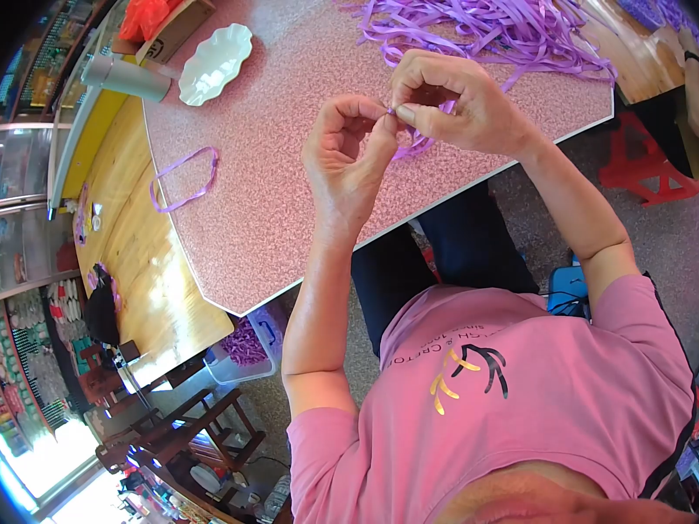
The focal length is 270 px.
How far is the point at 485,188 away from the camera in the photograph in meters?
0.39

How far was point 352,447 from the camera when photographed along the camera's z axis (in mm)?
209

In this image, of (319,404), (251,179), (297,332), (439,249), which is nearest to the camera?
(319,404)

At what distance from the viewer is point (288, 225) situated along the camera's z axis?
1.260 ft

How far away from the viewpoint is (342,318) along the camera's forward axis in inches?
12.43

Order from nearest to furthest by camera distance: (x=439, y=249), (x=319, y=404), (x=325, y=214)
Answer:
(x=325, y=214) < (x=319, y=404) < (x=439, y=249)

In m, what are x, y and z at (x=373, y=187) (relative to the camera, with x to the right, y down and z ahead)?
(0.018, -0.057, 0.199)

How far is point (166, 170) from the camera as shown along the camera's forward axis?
0.44 meters

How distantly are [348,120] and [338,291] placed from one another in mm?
173

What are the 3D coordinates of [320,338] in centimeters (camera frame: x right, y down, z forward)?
(-3.5, 8.9, 30.4)

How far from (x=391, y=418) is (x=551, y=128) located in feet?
1.35

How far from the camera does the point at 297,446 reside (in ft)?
0.77

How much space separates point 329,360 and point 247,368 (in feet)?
3.64

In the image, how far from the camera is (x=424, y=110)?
0.17m

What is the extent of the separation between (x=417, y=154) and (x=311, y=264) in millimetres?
196

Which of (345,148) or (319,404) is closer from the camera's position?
(345,148)

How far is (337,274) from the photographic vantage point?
10.71 inches

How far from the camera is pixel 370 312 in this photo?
574 millimetres

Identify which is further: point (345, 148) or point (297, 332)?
point (297, 332)

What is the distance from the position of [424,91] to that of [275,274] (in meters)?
0.32

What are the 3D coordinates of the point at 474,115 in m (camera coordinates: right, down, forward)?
(0.091, -0.111, 0.163)

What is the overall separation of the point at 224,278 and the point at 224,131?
0.26 metres

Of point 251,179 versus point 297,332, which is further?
point 251,179
